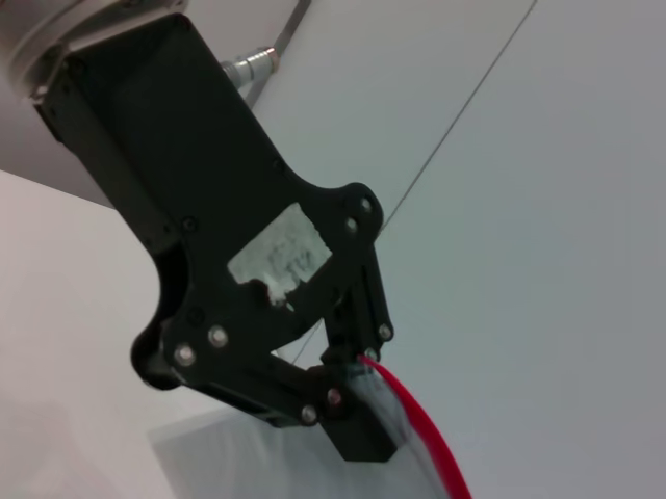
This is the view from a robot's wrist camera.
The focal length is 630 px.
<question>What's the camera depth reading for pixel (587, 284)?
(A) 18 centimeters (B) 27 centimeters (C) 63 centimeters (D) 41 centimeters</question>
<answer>(D) 41 centimeters</answer>
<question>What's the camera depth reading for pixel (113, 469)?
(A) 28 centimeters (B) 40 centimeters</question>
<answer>(B) 40 centimeters</answer>
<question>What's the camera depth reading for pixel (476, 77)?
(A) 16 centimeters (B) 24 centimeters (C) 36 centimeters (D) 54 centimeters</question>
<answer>(D) 54 centimeters</answer>
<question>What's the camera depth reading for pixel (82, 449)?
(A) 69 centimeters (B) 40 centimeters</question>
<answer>(B) 40 centimeters</answer>
